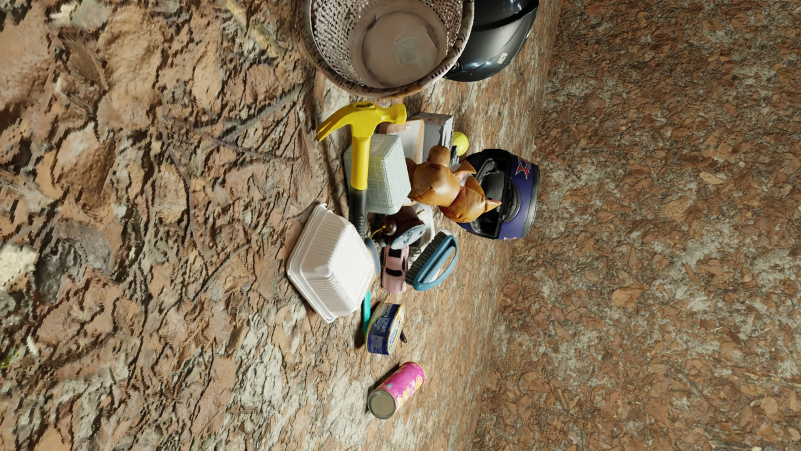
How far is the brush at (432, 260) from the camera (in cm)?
120.1
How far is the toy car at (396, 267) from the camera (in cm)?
120.5
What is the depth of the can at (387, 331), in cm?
118.6
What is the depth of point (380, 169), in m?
0.936
